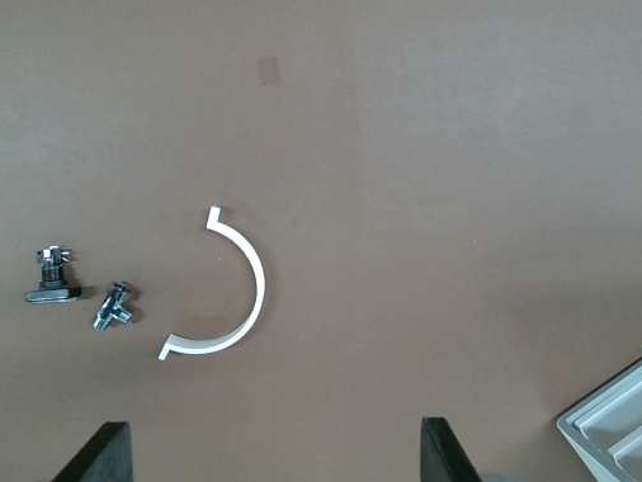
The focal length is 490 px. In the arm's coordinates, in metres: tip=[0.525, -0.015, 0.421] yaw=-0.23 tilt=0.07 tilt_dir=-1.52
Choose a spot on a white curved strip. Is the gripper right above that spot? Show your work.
White curved strip: pixel (260, 284)
Going straight down, the gripper lands at: (293, 241)
Error right in the picture: about -0.040 m
Error up in the picture: about -0.048 m
Picture right, in the arm's axes = (cos(yaw), sin(yaw)) = (cos(-0.23), sin(-0.23)) = (0.974, -0.228)
Picture up, in the arm's axes = (-sin(yaw), cos(yaw)) = (0.228, 0.974)
Move = error right * picture right + error up * picture up = -0.040 * (0.974, -0.228) + (-0.048) * (0.228, 0.974) = (-0.050, -0.038) m
Target = tip + move = (0.525, -0.015) + (-0.050, -0.038) = (0.475, -0.053) m
Distance to move = sqrt((-0.050)^2 + (-0.038)^2) = 0.063 m
Lined up (within 0.02 m)? 0.063 >= 0.02, so no
